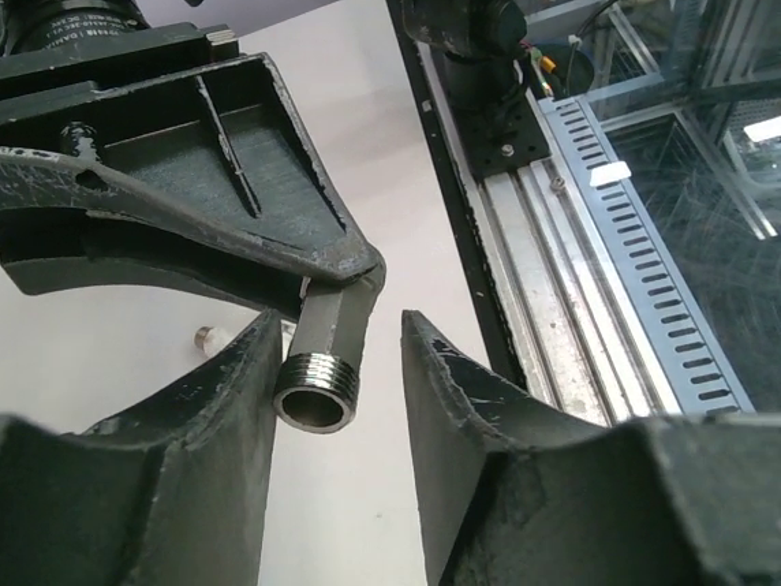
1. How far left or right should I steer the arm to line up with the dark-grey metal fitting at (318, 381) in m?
0.005 m left or so.
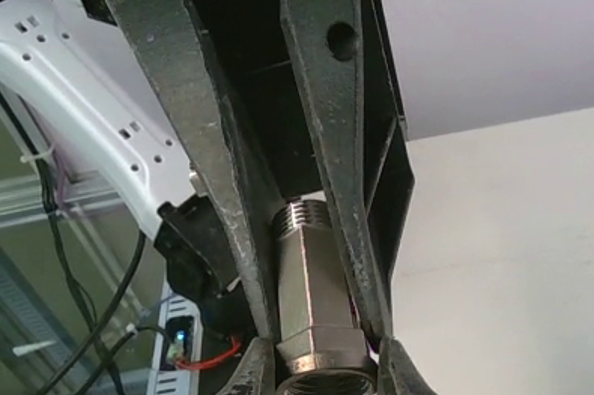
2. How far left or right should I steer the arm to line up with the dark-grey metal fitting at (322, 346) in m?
0.002 m left or so.
